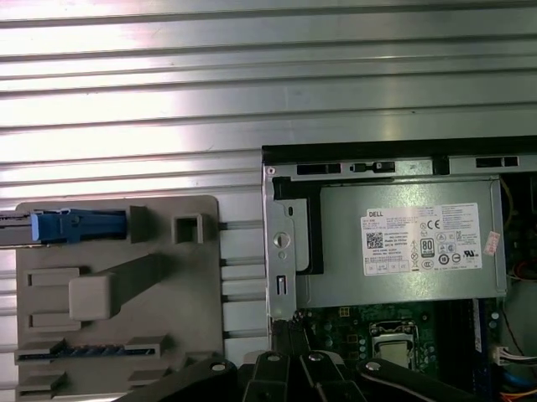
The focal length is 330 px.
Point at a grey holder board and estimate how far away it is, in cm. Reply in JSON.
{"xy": [172, 320], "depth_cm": 35.5}
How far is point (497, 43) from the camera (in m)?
0.378
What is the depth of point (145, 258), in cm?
32.9
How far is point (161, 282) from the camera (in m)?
0.356
